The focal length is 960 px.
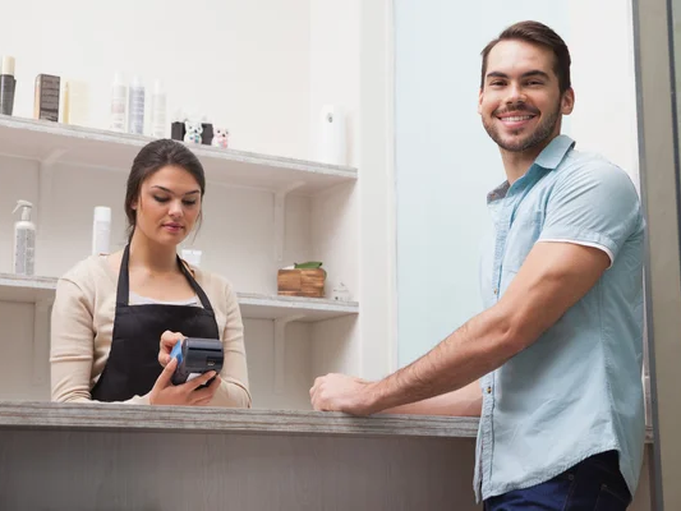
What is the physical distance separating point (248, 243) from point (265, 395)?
0.55m

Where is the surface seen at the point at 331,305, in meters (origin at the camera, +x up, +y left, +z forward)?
(-0.17, 0.03, 3.28)

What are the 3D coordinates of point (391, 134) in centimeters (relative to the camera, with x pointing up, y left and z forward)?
(43, -18, 340)

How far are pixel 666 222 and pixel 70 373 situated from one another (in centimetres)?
133

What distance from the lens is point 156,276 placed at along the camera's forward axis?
2.45 m

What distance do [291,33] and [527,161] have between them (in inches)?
85.6

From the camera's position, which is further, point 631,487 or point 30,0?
point 30,0

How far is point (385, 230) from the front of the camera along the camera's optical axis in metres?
3.37

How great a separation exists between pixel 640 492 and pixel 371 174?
1.77m

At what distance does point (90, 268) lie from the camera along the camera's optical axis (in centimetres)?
236

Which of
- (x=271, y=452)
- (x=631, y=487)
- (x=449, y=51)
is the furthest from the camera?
(x=449, y=51)

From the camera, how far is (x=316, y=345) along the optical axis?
3.54m

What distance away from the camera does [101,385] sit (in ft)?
7.41

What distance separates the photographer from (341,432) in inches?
60.8

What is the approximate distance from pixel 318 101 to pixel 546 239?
2289 mm

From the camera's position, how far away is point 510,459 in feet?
4.93

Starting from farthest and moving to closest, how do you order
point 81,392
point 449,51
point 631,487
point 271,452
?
point 449,51 > point 81,392 > point 271,452 > point 631,487

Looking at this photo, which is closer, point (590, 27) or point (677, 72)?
point (677, 72)

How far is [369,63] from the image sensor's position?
3.39m

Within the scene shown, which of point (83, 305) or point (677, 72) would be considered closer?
point (677, 72)

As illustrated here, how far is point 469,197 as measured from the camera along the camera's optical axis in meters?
2.88

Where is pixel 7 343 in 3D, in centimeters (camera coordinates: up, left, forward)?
(-27, 105, 304)

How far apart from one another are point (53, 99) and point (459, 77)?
4.14 ft
